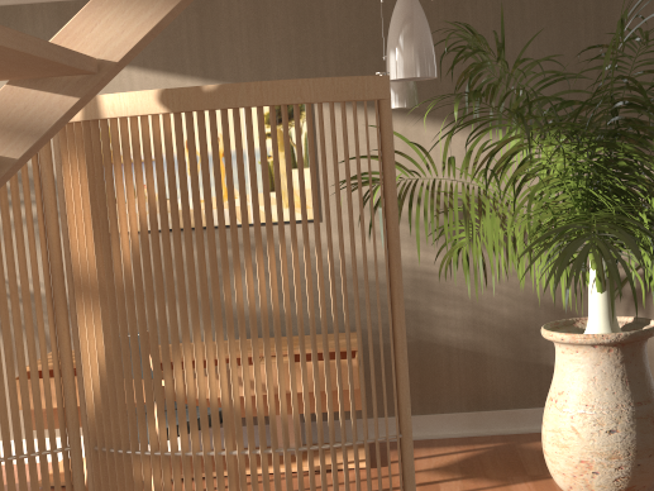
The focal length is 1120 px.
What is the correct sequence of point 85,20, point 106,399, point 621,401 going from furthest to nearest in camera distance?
1. point 621,401
2. point 106,399
3. point 85,20

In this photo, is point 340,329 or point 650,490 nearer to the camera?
point 650,490

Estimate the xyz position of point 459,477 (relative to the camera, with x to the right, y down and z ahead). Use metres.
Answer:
(0.61, 1.06, 5.07)

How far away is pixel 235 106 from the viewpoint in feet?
7.65

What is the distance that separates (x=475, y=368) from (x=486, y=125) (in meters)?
1.26

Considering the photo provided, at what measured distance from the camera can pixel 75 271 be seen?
2512 mm

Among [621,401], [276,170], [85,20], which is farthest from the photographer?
[621,401]

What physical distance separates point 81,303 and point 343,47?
11.4 feet

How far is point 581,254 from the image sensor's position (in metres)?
3.64

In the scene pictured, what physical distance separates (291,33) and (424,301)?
1.53 meters

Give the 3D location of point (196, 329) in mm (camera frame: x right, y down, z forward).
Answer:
(-278, 180, 2395)

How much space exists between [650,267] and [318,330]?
2.02 metres

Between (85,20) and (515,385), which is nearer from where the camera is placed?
(85,20)

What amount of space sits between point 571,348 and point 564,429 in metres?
0.33

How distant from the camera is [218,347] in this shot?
7.82 ft

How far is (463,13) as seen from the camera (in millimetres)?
5689

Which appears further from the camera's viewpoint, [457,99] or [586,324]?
[586,324]

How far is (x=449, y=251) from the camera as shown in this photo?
5.51 m

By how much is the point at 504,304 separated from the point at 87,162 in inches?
144

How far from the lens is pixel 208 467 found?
2.42 m

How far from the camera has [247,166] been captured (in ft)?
19.0

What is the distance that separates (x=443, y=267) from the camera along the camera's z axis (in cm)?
579

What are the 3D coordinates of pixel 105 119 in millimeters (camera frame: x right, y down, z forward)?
(-472, -267, 2424)
